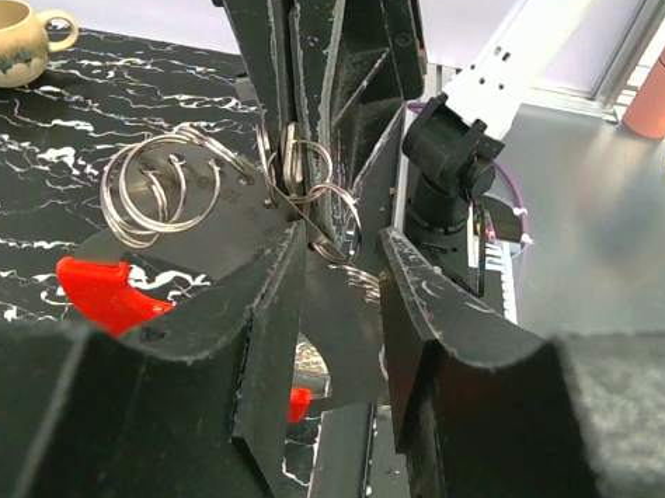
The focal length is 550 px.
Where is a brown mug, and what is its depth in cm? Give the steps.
Position in the image: (2, 44)
Edges: (15, 0), (15, 86)
Span in the image = 86 - 0 = 86 px
Actual span ~ 10.8 cm
Distance = focal length * actual span / span in the image = 550 * 10.8 / 86 = 69.1 cm
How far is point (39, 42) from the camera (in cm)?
67.8
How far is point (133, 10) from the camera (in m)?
0.84
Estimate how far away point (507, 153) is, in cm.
71.6
